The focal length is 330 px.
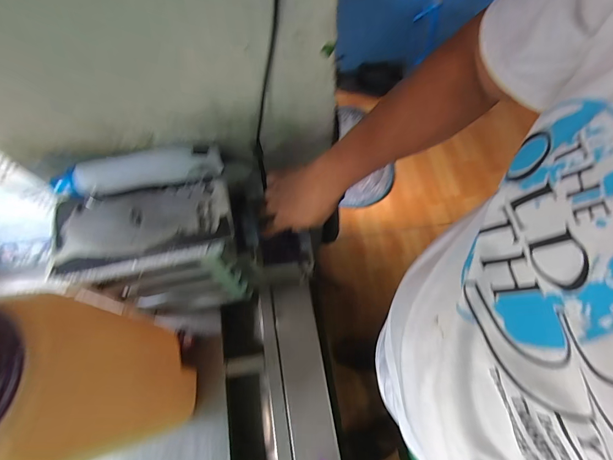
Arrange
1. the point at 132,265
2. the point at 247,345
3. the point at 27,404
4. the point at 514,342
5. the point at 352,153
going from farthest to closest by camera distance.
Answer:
the point at 247,345
the point at 132,265
the point at 352,153
the point at 27,404
the point at 514,342

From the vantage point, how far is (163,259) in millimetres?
439

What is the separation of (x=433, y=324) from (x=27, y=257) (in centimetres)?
79.7

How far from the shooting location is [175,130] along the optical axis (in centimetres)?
44.1

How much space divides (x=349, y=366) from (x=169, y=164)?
92.7 cm

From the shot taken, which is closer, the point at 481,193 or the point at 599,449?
the point at 599,449

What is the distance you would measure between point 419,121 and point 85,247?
1.452 ft

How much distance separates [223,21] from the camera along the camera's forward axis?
1.049 ft

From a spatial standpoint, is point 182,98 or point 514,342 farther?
point 182,98

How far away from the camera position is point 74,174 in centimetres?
43.3

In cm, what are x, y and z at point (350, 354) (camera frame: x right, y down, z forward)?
(15.0, 42.3, 113.3)

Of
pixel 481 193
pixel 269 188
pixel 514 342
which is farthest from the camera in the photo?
pixel 481 193

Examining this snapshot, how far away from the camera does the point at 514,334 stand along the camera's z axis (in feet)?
0.766

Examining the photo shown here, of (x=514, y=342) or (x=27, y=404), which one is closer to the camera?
(x=514, y=342)

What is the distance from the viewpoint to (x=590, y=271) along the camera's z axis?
183 mm

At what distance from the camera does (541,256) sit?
0.216m

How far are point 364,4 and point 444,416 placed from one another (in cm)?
134.9

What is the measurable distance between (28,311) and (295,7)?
1.190 ft

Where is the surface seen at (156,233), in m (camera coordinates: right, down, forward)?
(-0.201, 0.005, 0.447)

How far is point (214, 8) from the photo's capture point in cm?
30.8

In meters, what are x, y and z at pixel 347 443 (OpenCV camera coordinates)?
(0.125, 0.649, 1.016)

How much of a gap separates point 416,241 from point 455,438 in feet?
3.450

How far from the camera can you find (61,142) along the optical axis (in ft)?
1.378
